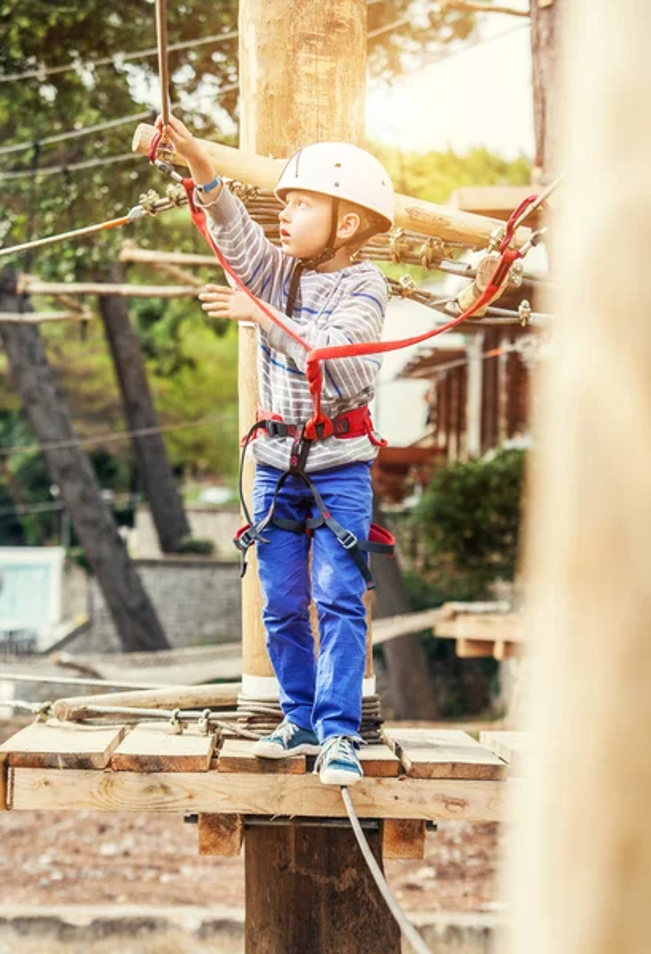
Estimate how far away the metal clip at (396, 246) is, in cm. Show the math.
Opposite edges: (397, 228), (394, 264)
Actual span ≈ 11.5 cm
Apparent span = √((397 - 394)² + (264 - 228)²) = 36 px
Focal length ≈ 2400 px
Distance from the camera = focal length · actual span / apparent span = 2400 · 11.5 / 36 = 766.7 cm
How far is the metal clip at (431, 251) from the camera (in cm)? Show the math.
Opposite edges: (429, 237), (429, 269)
Actual span ≈ 10.4 cm
Apparent span = 269 - 237 = 32 px
Distance from the camera = focal length · actual span / apparent span = 2400 · 10.4 / 32 = 780.0 cm
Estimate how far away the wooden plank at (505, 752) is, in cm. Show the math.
Opposite edges: (479, 743), (525, 743)
Actual span ≈ 13.9 cm
Apparent span = 525 - 479 = 46 px
Distance from the camera = focal length · actual span / apparent span = 2400 · 13.9 / 46 = 725.2 cm
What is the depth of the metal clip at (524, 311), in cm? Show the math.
Opposite edges: (522, 300), (527, 326)
Actual span ≈ 8.6 cm
Apparent span = √((527 - 522)² + (326 - 300)²) = 26 px
Distance from the camera = focal length · actual span / apparent span = 2400 · 8.6 / 26 = 793.8 cm
